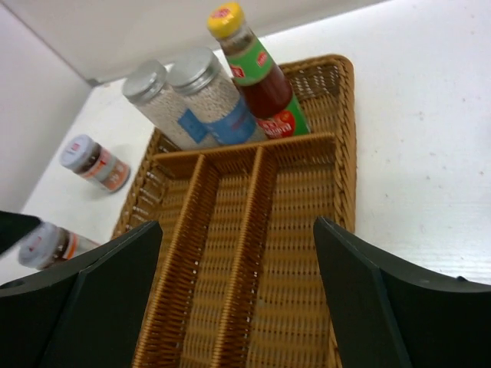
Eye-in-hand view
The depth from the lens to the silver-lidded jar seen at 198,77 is 12 inches.
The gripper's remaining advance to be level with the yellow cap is 7 inches.
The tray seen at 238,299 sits 6 inches from the gripper's fingertips.
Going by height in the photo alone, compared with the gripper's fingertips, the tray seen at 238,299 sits lower.
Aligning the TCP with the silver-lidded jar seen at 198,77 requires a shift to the left.
